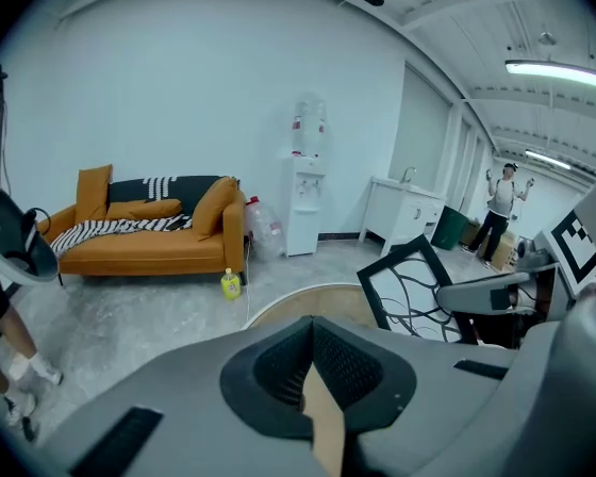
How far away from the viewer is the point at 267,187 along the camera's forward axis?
145.2 cm

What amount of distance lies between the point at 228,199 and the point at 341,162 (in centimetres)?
123.2

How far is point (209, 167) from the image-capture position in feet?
4.016

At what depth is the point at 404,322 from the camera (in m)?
0.178

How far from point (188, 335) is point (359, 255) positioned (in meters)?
1.625

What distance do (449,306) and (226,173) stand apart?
5.074 feet

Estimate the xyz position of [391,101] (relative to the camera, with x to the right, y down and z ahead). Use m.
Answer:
(1.060, -1.621, 1.353)

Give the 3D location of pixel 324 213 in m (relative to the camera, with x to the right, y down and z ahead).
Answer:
(0.288, -0.280, 1.751)

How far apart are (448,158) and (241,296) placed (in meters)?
3.782

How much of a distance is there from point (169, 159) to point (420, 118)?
3125 millimetres

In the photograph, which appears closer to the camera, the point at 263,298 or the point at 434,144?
the point at 263,298

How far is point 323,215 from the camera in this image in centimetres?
175.7

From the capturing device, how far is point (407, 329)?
0.573 feet

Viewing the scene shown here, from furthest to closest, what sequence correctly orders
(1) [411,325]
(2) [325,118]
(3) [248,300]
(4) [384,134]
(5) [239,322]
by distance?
(4) [384,134], (2) [325,118], (3) [248,300], (5) [239,322], (1) [411,325]

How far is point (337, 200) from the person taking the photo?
5.665ft

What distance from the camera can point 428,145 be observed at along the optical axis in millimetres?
1889

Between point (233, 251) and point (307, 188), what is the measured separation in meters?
0.752

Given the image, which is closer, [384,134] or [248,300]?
[248,300]

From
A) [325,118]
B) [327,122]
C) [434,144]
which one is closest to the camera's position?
[325,118]

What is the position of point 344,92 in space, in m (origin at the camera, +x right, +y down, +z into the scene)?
(0.428, -1.451, 1.212)

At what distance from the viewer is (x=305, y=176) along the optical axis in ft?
3.970

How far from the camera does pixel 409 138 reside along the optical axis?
1728 millimetres
